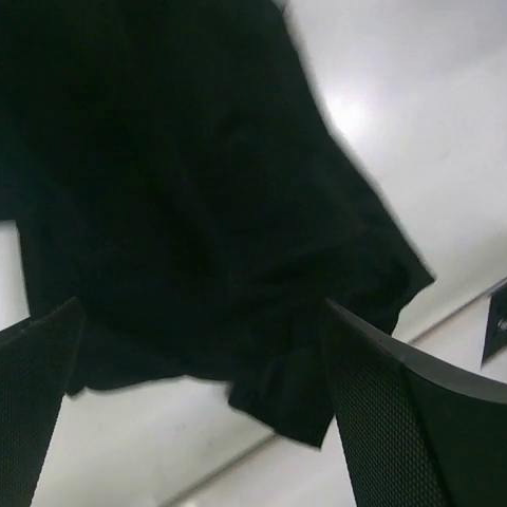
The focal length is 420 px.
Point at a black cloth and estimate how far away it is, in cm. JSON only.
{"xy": [173, 179], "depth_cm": 23.2}
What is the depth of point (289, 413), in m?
0.380
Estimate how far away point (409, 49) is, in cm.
26.9
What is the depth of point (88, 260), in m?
0.235
